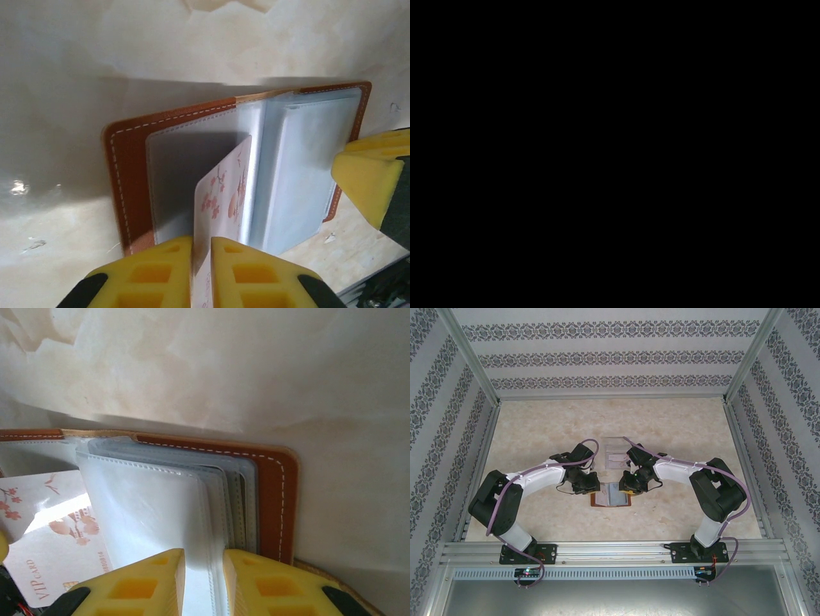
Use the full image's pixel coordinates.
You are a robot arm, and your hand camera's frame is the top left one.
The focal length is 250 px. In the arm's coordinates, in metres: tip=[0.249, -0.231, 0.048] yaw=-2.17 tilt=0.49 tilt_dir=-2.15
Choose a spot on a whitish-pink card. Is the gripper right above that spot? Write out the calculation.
Whitish-pink card: pixel (221, 192)
Where the gripper would land: (202, 248)
Error right in the image ~ 0.012 m
Error up in the image ~ 0.016 m
Image right, in the arm's axes = (cos(yaw), sin(yaw)) = (cos(-2.17), sin(-2.17)) = (-0.564, -0.826)
Image up, in the arm's axes = (-sin(yaw), cos(yaw)) = (0.826, -0.564)
Move = error right * image right + error up * image up = 0.012 * (-0.564, -0.826) + 0.016 * (0.826, -0.564) = (0.006, -0.019) m
Target = tip + move = (0.249, -0.231) + (0.006, -0.019) = (0.255, -0.250) m
Distance to move = sqrt(0.006**2 + (-0.019)**2) = 0.01992 m
Lined up (within 0.02 m)? 0.01992 < 0.02, so yes
